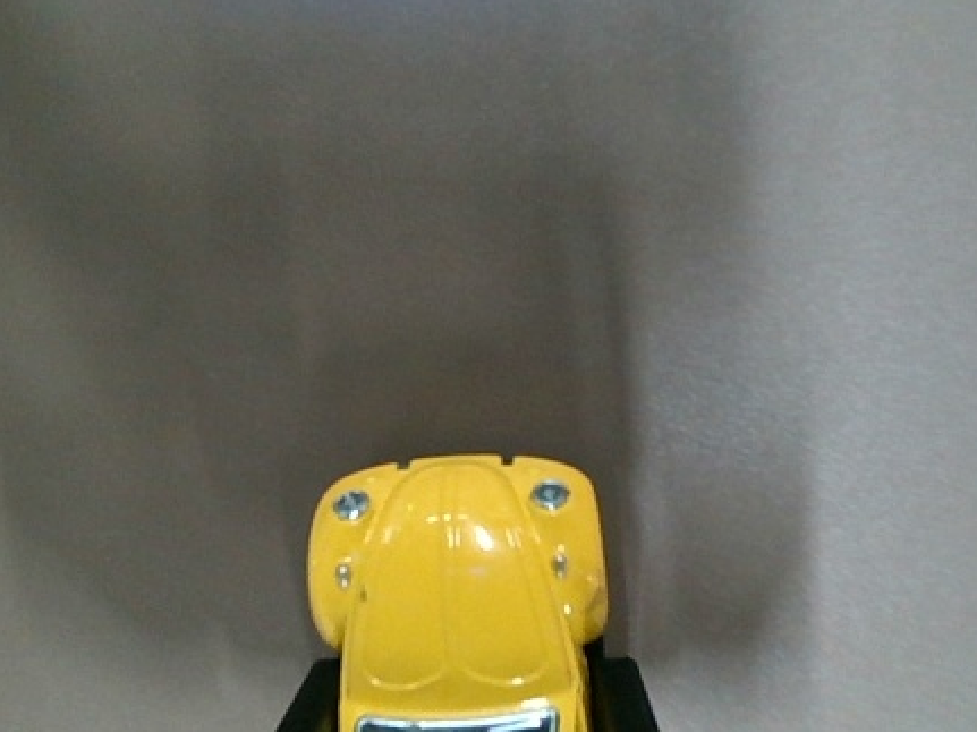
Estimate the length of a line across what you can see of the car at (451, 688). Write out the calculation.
Real span ≈ 3.5 cm
Opposite edges: (340, 690), (585, 686)
Span in the image = √((585 - 340)² + (690 - 686)²) = 245 px
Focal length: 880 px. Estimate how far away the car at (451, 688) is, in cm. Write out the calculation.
Distance = focal length · real span / span in the image = 880 · 3.5 / 245 = 12.6 cm
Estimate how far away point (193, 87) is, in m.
0.15
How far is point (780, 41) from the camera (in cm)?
13.8
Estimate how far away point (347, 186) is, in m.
0.15
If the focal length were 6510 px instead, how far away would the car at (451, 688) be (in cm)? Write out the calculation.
Distance = focal length · real span / span in the image = 6510 · 3.5 / 245 = 93.0 cm
